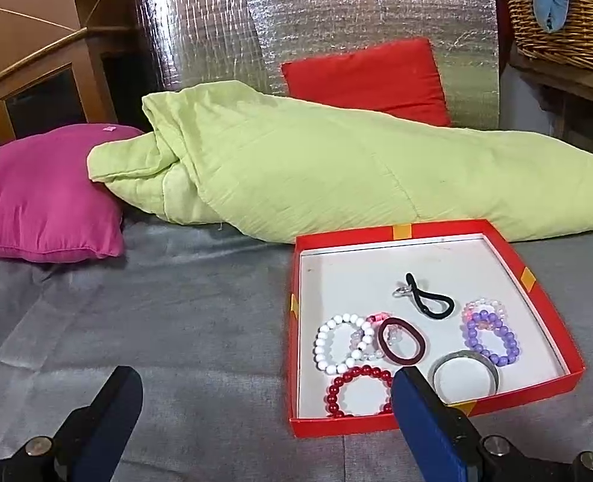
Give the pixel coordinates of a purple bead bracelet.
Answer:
(491, 338)

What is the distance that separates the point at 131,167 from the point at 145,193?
4.4 cm

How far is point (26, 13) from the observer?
0.64 metres

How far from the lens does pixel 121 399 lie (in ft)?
0.29

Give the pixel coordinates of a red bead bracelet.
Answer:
[359,392]

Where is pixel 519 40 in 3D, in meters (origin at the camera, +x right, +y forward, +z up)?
(0.547, 0.679, 0.495)

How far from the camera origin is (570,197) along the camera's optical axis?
42.5cm

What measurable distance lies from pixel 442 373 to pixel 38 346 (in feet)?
1.60

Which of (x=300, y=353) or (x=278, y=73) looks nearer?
(x=300, y=353)

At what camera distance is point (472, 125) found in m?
0.94

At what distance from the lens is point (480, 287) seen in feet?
1.25

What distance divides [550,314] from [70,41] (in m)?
1.05

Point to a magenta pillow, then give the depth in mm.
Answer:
(23, 209), 464 mm

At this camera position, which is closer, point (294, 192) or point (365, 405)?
point (365, 405)

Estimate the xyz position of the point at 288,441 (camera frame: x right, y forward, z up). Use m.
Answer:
(-0.004, 0.265, -0.160)

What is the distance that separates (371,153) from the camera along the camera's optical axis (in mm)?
459

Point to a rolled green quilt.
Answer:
(354, 166)

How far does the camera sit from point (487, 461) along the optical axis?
6.5 cm

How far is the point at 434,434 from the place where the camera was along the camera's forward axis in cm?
7.9

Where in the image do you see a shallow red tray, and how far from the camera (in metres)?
[525,307], 0.342 metres

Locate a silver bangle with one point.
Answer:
(464, 375)

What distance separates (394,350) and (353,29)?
34.26 inches

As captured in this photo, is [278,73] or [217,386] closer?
[217,386]
